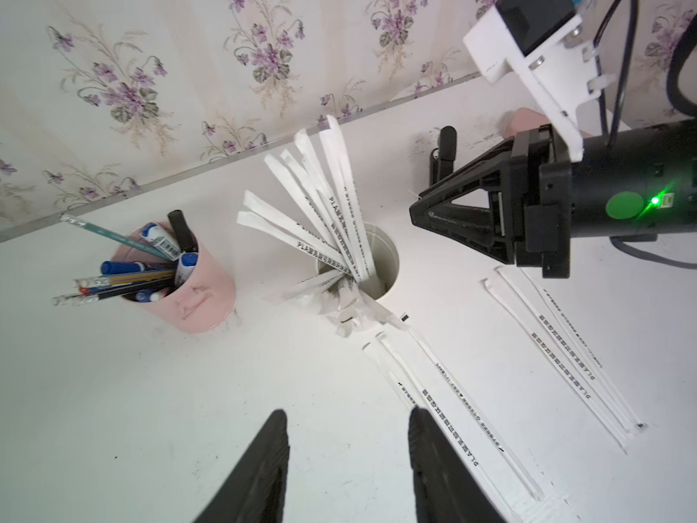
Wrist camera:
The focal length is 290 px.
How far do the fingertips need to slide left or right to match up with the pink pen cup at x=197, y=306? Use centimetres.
18.1 cm left

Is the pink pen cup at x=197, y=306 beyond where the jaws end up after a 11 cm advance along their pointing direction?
yes

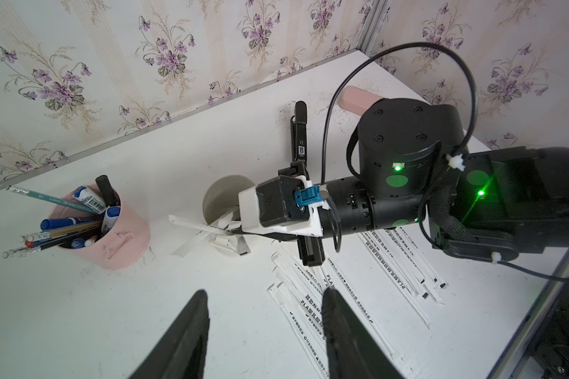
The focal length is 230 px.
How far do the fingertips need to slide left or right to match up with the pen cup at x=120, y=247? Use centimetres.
22.4 cm left

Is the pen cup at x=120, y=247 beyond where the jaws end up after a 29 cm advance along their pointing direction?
no

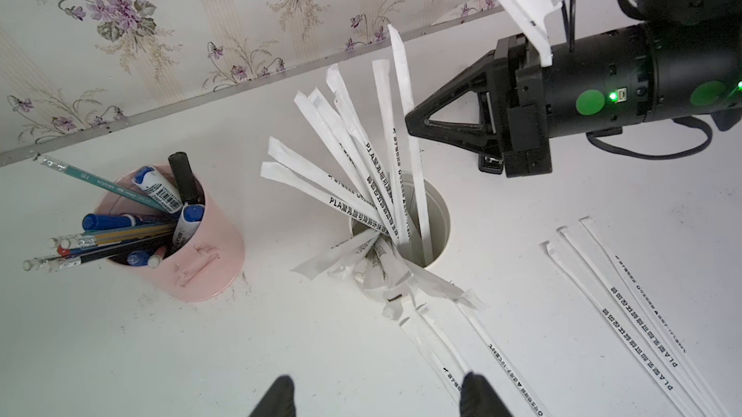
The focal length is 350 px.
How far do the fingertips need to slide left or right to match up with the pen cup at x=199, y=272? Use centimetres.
17.3 cm left

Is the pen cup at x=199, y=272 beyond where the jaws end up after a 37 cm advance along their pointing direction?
no

